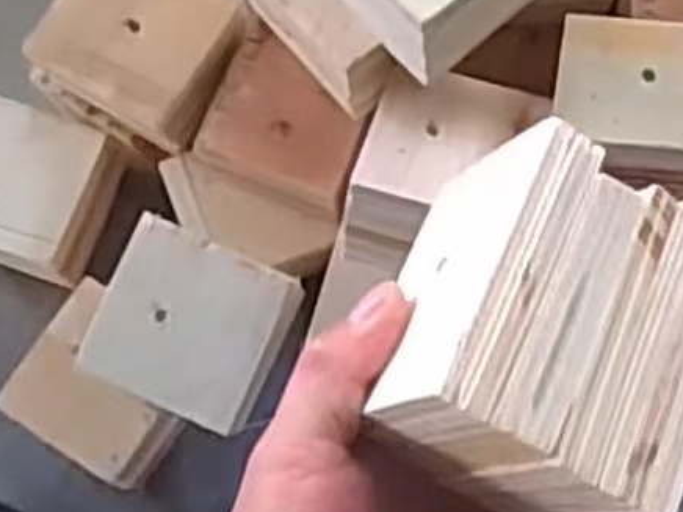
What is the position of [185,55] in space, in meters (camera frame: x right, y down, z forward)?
(-0.090, -0.117, 0.706)

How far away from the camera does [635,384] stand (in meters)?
0.335

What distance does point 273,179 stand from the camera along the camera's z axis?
707mm

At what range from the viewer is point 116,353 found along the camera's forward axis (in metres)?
0.682

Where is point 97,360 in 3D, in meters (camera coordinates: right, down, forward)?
(-0.130, 0.056, 0.682)

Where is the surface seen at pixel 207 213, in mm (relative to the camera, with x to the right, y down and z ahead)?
(-83, -28, 773)

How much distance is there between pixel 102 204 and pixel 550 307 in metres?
0.559

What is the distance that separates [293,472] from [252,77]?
15.18 inches

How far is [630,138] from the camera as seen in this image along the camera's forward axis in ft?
1.954

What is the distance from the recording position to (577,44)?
1.995ft

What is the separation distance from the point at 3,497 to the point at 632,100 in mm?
481

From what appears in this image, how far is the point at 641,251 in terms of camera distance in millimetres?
345

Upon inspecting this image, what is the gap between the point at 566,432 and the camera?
0.325 meters

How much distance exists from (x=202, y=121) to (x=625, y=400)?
428 millimetres

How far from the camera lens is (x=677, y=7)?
2.014 ft

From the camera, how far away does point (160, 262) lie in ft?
2.251
